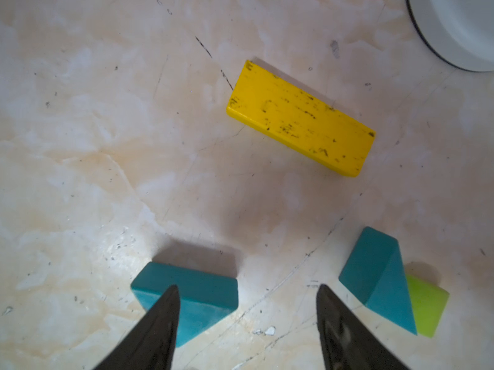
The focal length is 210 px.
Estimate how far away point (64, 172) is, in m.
0.130
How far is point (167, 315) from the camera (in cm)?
8.6
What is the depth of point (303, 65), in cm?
14.3
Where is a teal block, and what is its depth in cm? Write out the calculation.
Position in the image: (209, 301)
Endpoints: (170, 265), (211, 325)
Size in the image = √((211 - 170)² + (325 - 265)²) = 73 px
Actual size ≈ 4.3 cm
Depth = focal length · actual size / size in the image = 210 · 4.3 / 73 = 12.4 cm
